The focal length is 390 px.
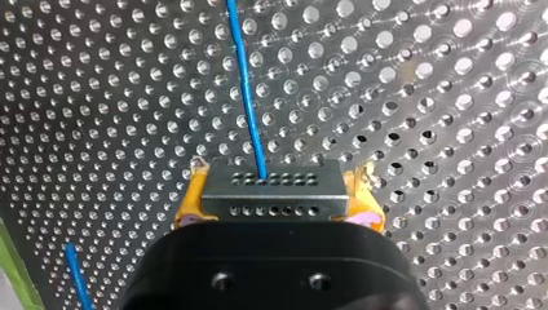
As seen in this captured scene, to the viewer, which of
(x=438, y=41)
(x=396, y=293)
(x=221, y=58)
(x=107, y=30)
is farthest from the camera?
(x=107, y=30)

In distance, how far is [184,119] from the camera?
0.936 feet

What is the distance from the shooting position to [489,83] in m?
0.209

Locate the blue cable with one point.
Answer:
(250, 97)

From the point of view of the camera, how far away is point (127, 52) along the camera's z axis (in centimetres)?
28.1

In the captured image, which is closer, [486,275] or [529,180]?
[529,180]

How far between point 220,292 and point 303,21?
0.624 feet

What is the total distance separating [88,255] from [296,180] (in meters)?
0.352

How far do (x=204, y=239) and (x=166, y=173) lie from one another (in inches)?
9.56

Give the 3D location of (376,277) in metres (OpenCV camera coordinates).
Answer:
(0.020, 0.022, 0.074)

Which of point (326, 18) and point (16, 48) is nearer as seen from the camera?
point (326, 18)

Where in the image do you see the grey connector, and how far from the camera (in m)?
[272,187], 0.117 m

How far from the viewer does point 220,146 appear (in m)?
0.285

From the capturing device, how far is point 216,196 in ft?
0.380

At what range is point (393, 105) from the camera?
23.0cm

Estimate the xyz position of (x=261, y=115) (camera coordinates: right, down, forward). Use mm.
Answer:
(-8, -30, 263)

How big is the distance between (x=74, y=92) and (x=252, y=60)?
15.9 cm

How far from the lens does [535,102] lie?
205mm

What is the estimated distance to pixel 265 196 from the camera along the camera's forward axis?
0.372 ft
